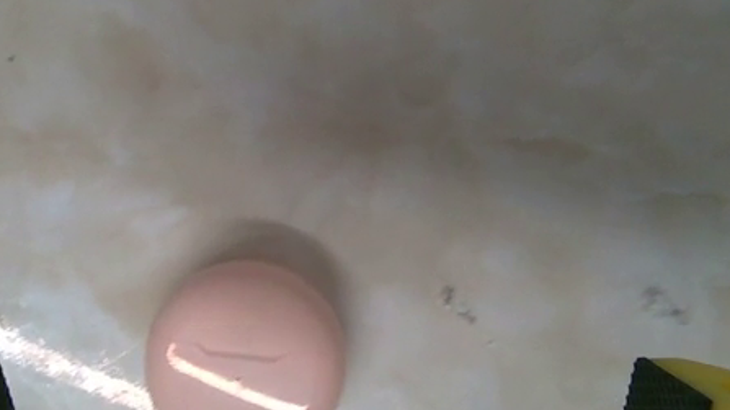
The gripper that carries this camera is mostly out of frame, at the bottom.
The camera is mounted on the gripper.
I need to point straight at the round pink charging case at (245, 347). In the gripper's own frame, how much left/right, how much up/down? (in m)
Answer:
0.018 m to the left; 0.040 m down
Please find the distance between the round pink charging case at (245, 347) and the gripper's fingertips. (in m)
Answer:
approximately 0.068 m
